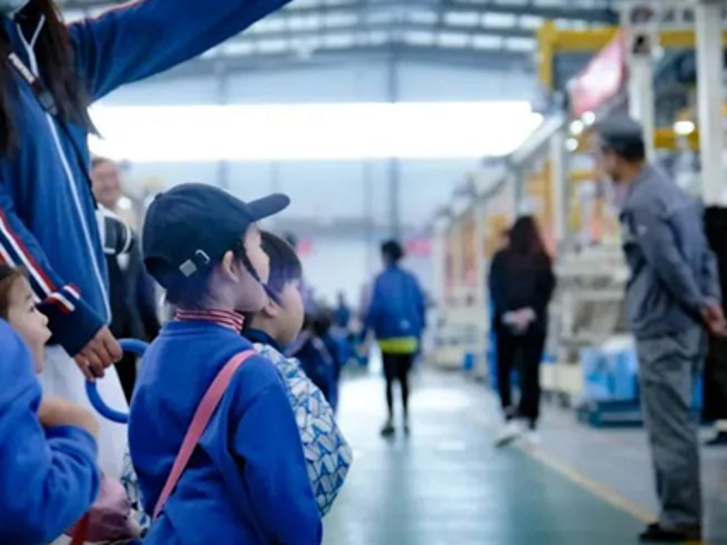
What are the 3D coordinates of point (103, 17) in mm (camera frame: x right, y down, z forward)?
(-552, -542, 2877)

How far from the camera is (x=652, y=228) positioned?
6086 mm

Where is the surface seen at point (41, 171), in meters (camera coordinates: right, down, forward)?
(-0.61, -0.19, 2.58)

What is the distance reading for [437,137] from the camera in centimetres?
3950

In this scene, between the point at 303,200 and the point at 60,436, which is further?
the point at 303,200

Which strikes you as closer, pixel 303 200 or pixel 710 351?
pixel 710 351

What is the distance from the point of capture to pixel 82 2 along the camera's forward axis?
29176 mm

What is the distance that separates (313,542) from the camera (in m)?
2.43

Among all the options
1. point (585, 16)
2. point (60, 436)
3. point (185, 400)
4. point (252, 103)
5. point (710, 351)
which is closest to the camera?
point (60, 436)

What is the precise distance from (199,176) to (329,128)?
426cm

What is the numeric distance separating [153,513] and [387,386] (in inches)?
394

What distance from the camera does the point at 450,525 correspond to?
6707mm

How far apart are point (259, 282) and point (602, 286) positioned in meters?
12.2

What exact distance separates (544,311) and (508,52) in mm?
28943

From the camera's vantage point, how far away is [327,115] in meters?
38.2

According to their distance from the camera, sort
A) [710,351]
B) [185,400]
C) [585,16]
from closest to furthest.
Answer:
[185,400] < [710,351] < [585,16]

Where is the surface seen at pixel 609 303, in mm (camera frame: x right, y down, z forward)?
(2660, 332, 15022)

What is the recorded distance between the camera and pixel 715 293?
6142 millimetres

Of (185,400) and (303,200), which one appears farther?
(303,200)

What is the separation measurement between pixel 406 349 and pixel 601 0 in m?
21.4

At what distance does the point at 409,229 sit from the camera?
41.2 meters

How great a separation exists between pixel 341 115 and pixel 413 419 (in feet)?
82.5

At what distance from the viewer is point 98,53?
113 inches
